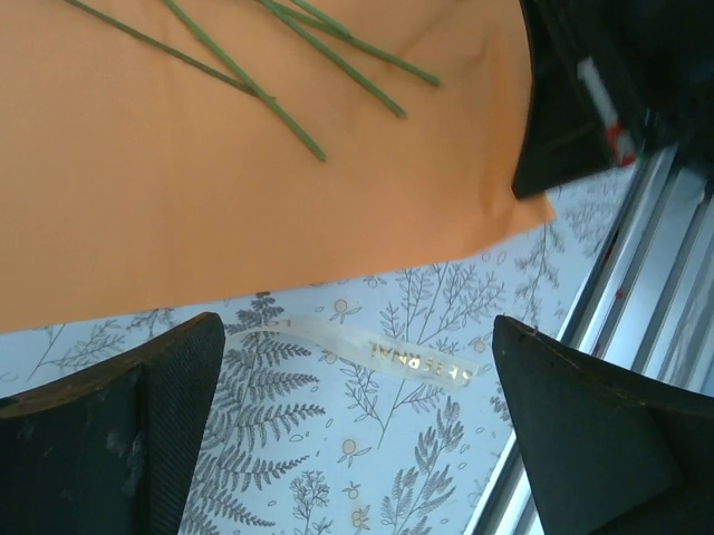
the spot at pixel column 112, row 326 camera distance = 28 cm
the paper located at column 201, row 178 camera depth = 30 cm
range to the spot at pixel column 385, row 266 = 30 cm
farther one between the spot at pixel column 245, row 139 and the spot at pixel column 567, row 183 = The spot at pixel column 245, row 139
depth of the spot at pixel column 22, row 265 = 28 cm
Euclidean the spot at pixel column 385, row 266–the paper located at column 201, row 178 = 14 cm
the spot at pixel column 225, row 401 depth estimate = 27 cm
